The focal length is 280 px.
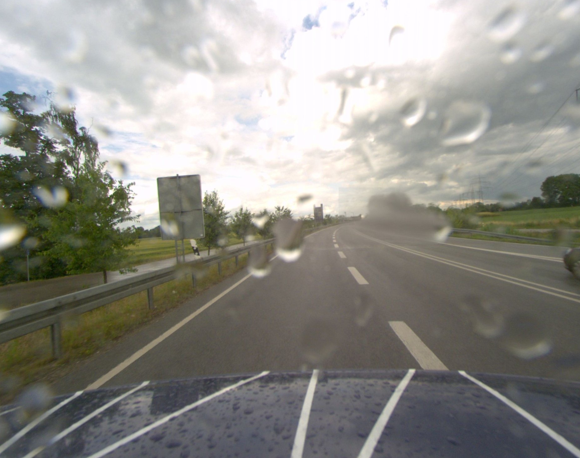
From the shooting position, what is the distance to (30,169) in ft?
98.7

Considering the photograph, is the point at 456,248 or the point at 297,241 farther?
the point at 297,241

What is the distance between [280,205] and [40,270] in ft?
111

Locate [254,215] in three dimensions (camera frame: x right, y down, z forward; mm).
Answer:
(-3789, -1481, 32751)

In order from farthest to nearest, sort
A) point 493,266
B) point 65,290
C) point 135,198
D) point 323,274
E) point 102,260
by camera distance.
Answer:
point 65,290
point 135,198
point 102,260
point 493,266
point 323,274

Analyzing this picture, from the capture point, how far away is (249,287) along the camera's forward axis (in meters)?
8.02

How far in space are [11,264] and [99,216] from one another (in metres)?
21.3

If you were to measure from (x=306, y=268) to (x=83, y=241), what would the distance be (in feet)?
29.8

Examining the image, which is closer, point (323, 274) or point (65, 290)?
point (323, 274)

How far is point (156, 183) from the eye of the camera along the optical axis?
10.8 meters

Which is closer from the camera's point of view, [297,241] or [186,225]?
[186,225]

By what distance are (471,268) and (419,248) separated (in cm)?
814

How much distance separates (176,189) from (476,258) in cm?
1281

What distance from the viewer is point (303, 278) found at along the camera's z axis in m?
8.88

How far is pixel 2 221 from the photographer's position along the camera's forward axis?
26451 millimetres

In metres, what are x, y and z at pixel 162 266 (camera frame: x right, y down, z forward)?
(-12.04, 3.65, 28.63)

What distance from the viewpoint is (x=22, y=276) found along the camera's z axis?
2715 centimetres

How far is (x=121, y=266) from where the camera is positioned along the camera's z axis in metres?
13.5

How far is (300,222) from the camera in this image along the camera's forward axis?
72.5 meters

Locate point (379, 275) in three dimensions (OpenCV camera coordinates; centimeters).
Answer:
(294, 152, 893)

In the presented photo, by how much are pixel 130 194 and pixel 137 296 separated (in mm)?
9304

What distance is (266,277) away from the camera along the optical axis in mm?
9528

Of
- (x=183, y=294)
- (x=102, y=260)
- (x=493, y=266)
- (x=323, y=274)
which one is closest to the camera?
(x=183, y=294)
